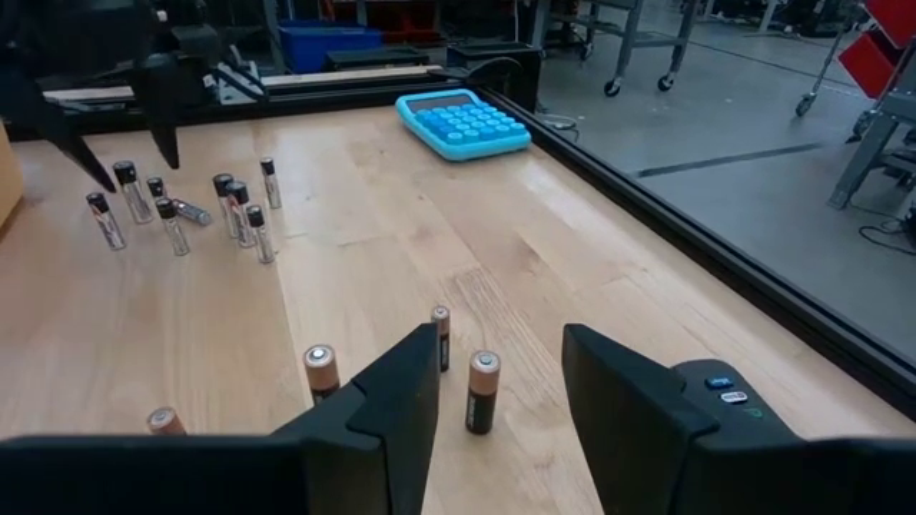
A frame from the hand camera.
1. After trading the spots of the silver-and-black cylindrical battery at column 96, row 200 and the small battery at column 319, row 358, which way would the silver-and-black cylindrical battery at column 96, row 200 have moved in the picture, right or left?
Right.
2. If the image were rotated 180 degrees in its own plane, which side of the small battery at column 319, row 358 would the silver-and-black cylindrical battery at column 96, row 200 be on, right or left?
Right.
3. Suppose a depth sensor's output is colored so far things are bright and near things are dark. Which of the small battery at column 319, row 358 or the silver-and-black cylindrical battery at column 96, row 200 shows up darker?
The small battery.
